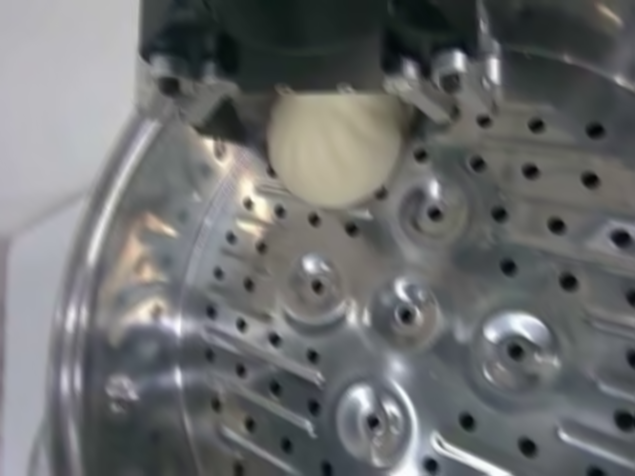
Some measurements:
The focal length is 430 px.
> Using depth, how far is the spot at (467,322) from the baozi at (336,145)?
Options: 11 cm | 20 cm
11 cm
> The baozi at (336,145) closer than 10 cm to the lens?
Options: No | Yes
No
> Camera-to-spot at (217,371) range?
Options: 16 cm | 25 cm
25 cm
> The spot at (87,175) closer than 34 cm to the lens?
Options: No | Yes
No
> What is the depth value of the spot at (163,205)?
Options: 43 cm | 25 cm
25 cm
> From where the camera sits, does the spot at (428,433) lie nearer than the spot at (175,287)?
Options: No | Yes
Yes
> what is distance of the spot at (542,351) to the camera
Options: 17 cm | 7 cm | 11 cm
17 cm
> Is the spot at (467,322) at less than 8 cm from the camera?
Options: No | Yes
No
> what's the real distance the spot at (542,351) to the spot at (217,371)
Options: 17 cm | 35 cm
17 cm
